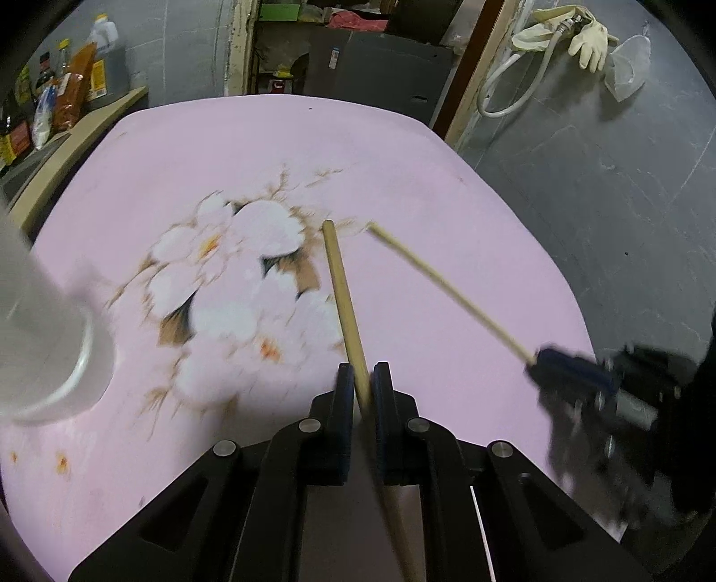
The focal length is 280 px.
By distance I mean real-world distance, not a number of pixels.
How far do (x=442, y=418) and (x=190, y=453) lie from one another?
0.384ft

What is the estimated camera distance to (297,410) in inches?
4.28

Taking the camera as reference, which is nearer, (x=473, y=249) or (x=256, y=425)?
(x=256, y=425)

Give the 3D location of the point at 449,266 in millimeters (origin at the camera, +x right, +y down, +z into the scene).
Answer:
(61, -24, 178)

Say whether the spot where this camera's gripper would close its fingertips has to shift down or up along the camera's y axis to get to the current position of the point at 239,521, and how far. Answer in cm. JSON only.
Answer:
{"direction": "down", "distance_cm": 2.4}

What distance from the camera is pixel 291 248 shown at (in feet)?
0.514

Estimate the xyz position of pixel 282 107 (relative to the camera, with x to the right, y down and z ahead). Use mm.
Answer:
(-95, -238, 265)

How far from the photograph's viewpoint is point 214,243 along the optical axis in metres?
0.144

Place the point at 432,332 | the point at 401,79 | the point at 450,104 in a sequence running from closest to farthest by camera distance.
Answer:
the point at 432,332, the point at 450,104, the point at 401,79

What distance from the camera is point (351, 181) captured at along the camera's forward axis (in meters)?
0.208

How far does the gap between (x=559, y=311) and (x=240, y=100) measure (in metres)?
0.425

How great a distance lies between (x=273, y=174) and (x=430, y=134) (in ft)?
0.854

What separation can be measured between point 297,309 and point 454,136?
0.943 meters

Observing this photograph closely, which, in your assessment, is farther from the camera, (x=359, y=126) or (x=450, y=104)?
(x=450, y=104)

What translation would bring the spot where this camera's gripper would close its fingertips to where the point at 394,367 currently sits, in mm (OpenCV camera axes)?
(18, -2, 3)

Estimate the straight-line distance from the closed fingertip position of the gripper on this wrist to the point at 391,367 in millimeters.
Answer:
17

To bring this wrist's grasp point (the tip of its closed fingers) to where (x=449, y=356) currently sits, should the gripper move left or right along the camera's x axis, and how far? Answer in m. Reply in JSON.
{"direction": "right", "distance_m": 0.049}

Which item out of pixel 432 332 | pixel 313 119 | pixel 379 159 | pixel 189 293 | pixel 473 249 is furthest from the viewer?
pixel 313 119

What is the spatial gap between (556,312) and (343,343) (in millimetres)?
175

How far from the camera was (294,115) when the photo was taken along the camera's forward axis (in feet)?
0.845

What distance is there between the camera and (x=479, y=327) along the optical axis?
156 millimetres

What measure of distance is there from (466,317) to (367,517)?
0.123 metres

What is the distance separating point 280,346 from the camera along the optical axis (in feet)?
0.401

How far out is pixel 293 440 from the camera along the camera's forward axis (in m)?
0.071

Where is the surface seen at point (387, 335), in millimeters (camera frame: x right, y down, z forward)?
(14, 17, 142)

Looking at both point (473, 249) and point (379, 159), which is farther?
point (379, 159)

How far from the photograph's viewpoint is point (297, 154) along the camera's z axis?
0.213 metres
